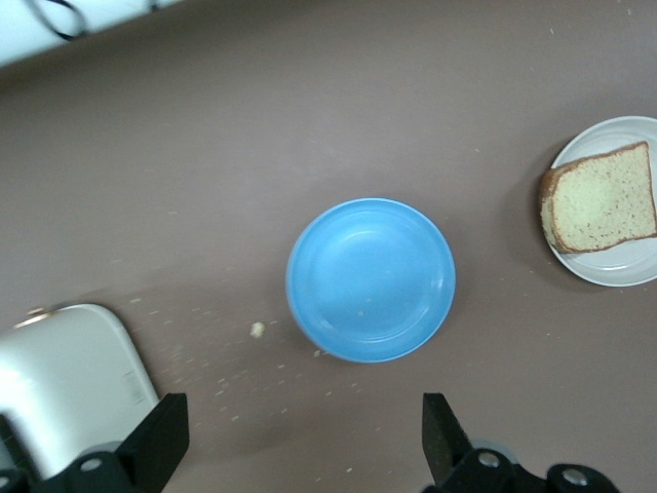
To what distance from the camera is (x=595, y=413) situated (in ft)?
1.703

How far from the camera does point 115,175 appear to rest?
18.99 inches

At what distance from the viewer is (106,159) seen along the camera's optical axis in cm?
48.0

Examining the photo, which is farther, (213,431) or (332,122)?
(213,431)

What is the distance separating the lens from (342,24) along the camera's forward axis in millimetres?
464

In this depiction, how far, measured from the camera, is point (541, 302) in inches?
19.78

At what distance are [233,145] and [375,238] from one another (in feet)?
0.672

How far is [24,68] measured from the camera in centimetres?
46.9

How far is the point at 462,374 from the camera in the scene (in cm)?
51.3

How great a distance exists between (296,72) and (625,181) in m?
0.406

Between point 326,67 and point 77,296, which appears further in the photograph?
point 77,296

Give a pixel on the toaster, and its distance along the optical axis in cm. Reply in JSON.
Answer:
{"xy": [67, 381], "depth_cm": 37.9}

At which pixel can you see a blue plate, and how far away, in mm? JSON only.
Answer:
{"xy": [370, 279], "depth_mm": 490}

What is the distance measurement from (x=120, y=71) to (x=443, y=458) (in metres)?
0.529

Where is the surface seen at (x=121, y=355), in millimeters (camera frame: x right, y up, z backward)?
(-250, -125, -470)

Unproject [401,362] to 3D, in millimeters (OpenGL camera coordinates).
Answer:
(90, -143, -512)

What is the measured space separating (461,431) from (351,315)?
1.234ft

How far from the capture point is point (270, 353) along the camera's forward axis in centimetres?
51.0

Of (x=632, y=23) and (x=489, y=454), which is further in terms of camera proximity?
(x=632, y=23)

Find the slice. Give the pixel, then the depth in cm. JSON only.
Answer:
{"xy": [601, 199], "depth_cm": 45.6}
